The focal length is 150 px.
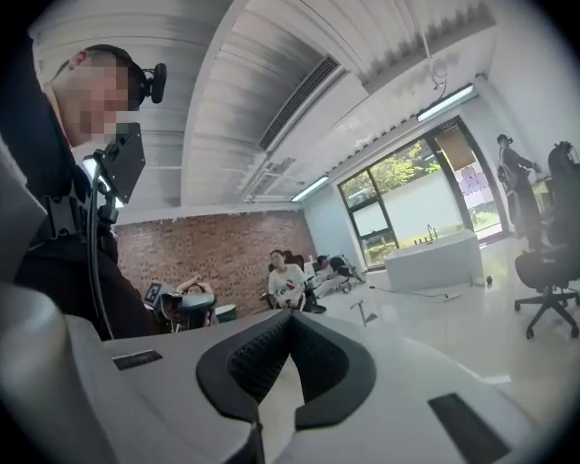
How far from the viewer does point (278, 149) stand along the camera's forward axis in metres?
3.646

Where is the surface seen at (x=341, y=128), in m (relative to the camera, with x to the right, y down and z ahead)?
(1.721, -3.392, 4.154)

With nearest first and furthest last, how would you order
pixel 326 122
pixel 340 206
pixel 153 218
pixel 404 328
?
pixel 404 328, pixel 326 122, pixel 153 218, pixel 340 206

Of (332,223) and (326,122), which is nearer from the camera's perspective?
(326,122)

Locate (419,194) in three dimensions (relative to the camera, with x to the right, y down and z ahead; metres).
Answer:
(5.344, -1.547, 4.954)

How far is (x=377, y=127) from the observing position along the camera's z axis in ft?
14.294

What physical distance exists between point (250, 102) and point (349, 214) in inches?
259.36

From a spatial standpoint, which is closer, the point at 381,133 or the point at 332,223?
the point at 381,133

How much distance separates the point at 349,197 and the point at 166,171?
779.9cm

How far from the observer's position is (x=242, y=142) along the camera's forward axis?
3.614 meters

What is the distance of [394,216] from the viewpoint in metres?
5.845

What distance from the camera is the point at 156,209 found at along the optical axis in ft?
14.555

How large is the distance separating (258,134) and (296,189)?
4.334m

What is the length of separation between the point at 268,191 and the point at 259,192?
589mm

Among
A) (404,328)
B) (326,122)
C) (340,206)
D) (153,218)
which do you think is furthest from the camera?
(340,206)

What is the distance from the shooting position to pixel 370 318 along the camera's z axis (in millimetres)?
3077

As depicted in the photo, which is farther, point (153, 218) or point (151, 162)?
point (153, 218)

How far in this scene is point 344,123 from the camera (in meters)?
3.935

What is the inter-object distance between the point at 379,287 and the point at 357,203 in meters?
4.169

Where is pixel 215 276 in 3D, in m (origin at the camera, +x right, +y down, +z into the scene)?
(-2.822, 1.720, 5.145)

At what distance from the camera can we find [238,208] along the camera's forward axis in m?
6.593

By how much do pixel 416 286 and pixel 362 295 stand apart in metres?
1.780

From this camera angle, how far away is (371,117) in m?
3.826
